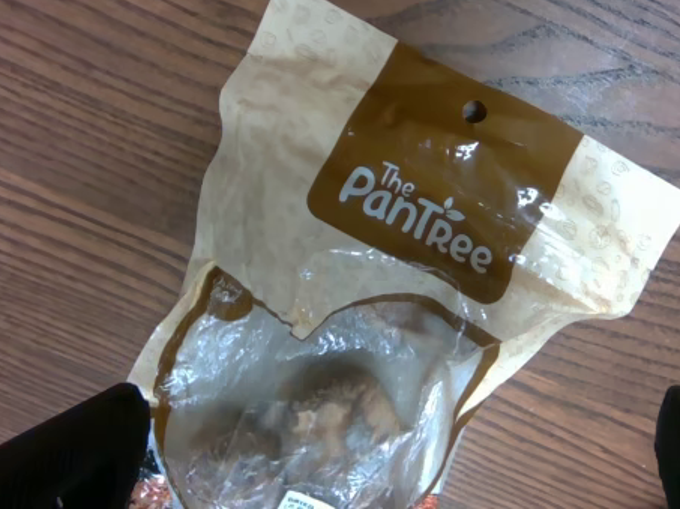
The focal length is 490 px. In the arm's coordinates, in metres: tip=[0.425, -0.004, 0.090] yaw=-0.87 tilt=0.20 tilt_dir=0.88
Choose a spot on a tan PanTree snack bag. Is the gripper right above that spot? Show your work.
Tan PanTree snack bag: at (427, 225)
Going straight down, the gripper lands at: (400, 290)
Gap right in the picture ≈ 0.007 m
Gap up in the picture ≈ 0.021 m
Picture right, in the arm's axes = (cos(yaw), sin(yaw)) = (cos(-0.87), sin(-0.87)) = (0.645, -0.764)
Picture up, in the arm's axes = (-sin(yaw), cos(yaw)) = (0.764, 0.645)
Move = gap right · picture right + gap up · picture up = 0.007 · (0.645, -0.764) + 0.021 · (0.764, 0.645) = (0.021, 0.008) m
Target = tip + move = (0.425, -0.004) + (0.021, 0.008) = (0.446, 0.004) m
Length of the move = √(0.021² + 0.008²) = 0.022 m
Lined up (within 0.02 m)? 0.022 ≥ 0.02, so no
